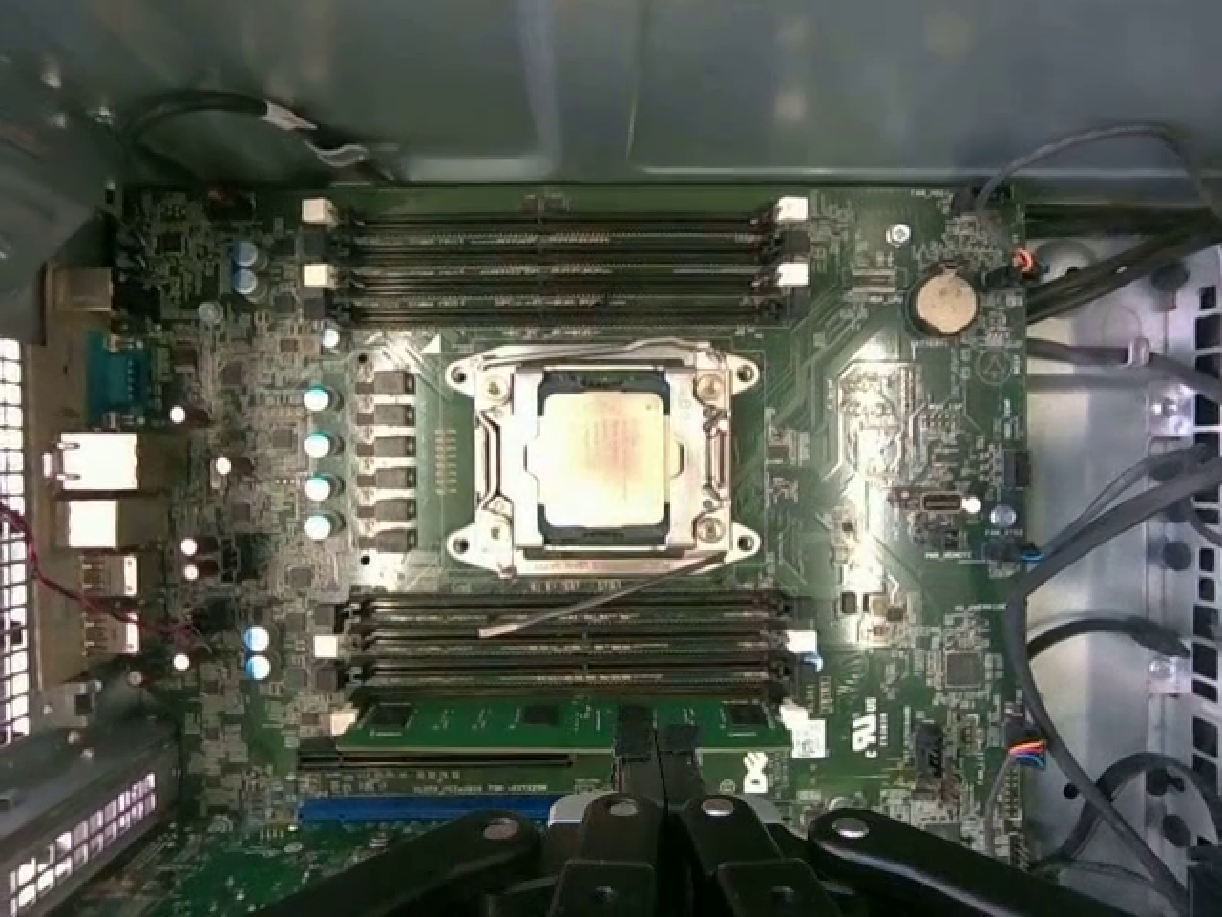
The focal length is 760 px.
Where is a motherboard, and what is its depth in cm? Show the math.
Position in the image: (503, 476)
Opposite edges: (76, 553), (1021, 543)
Size in pixels = √((1021 - 76)² + (553 - 543)²) = 945 px
True size ≈ 30.1 cm
Depth = focal length · true size / size in pixels = 760 · 30.1 / 945 = 24.2 cm
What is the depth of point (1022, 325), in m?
0.253
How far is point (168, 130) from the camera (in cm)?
20.4
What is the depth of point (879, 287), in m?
0.252
